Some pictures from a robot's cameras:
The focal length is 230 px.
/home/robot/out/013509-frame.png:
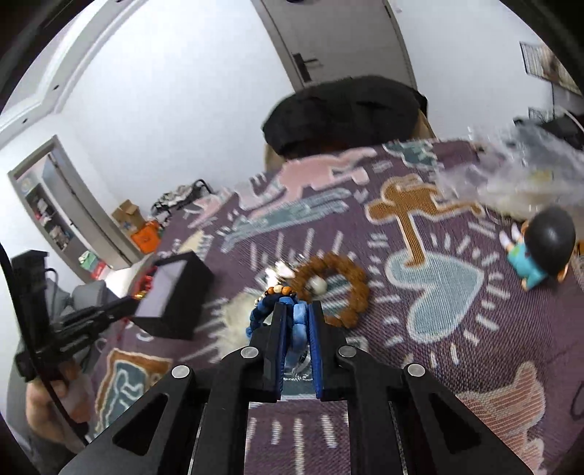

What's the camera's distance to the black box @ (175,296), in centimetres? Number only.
25.6

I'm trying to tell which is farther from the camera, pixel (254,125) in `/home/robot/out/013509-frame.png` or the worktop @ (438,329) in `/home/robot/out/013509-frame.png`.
pixel (254,125) in `/home/robot/out/013509-frame.png`

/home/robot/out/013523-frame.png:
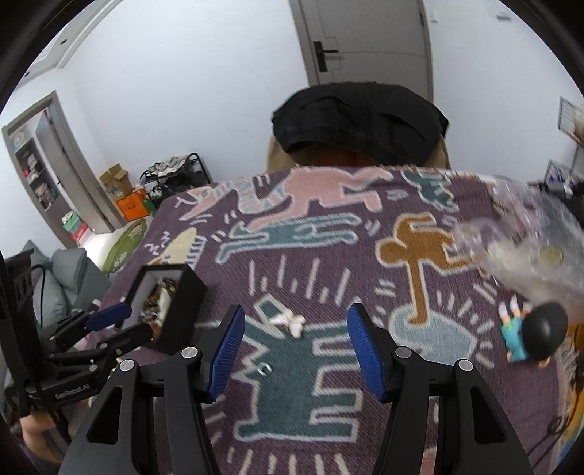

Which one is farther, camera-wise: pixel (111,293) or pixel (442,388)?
pixel (111,293)

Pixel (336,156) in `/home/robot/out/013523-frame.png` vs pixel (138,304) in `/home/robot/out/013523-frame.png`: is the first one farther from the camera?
Yes.

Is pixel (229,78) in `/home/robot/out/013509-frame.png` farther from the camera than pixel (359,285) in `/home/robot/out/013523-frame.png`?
Yes.

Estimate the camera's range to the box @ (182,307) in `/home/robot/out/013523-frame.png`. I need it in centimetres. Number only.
25.7

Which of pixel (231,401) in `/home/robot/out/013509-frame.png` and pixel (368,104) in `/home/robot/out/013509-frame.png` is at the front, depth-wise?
pixel (231,401) in `/home/robot/out/013509-frame.png`

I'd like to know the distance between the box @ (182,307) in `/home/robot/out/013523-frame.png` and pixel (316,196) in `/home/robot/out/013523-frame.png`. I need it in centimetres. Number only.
29.9

